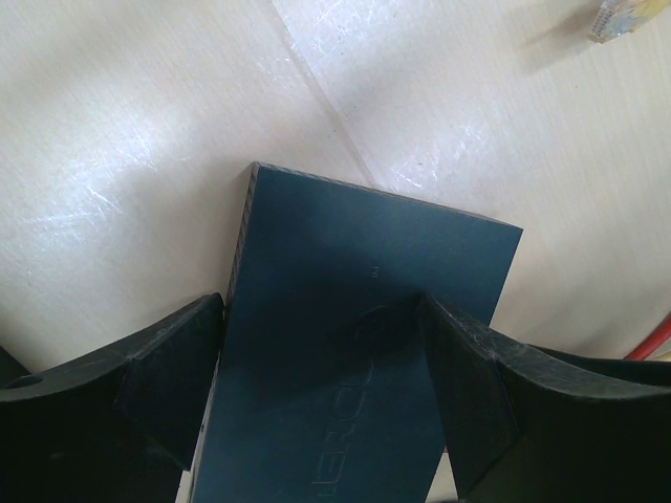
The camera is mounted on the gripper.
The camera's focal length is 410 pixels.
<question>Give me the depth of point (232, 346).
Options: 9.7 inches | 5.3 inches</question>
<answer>5.3 inches</answer>
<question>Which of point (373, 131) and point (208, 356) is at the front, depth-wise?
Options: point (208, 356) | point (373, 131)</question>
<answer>point (208, 356)</answer>
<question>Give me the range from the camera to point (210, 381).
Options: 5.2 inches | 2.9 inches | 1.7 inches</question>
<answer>5.2 inches</answer>
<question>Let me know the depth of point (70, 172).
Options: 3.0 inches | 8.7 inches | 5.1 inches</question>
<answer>5.1 inches</answer>
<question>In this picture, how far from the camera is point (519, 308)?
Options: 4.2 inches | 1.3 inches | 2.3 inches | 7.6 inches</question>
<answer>7.6 inches</answer>
